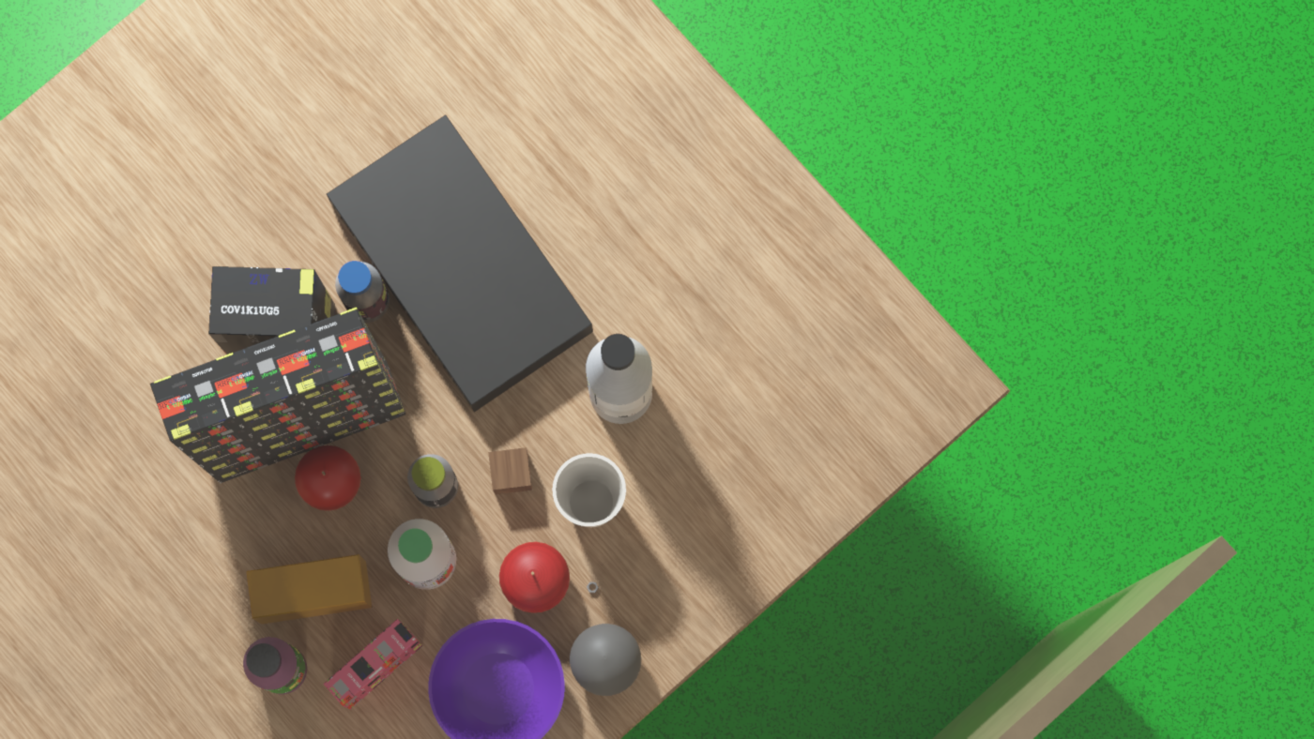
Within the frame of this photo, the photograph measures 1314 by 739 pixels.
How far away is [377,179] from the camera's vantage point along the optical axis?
2.652 meters

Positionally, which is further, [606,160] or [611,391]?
[606,160]

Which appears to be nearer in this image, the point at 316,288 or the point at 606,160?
the point at 316,288

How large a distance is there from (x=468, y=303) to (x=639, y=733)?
3.074ft

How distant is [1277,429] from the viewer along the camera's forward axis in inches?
136.54

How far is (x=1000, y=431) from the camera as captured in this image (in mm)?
3467

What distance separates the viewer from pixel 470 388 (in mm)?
2618

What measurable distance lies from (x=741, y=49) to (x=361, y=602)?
48.25 inches

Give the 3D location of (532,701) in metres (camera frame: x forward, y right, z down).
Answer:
(2.608, -0.116, 0.310)

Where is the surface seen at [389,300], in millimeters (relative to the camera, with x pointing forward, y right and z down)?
(2674, -257, -66)

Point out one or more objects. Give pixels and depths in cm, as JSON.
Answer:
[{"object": "bowl", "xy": [496, 683], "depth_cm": 261.1}, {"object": "bottle", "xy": [275, 665], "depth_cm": 248.8}]

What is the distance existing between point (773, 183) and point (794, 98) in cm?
86.1

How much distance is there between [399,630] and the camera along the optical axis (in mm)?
2553

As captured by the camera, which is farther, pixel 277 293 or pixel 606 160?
pixel 606 160

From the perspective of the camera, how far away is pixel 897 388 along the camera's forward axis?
266.2cm

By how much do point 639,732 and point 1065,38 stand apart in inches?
40.58

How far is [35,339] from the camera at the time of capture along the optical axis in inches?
105.10

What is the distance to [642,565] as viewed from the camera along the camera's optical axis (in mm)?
2634
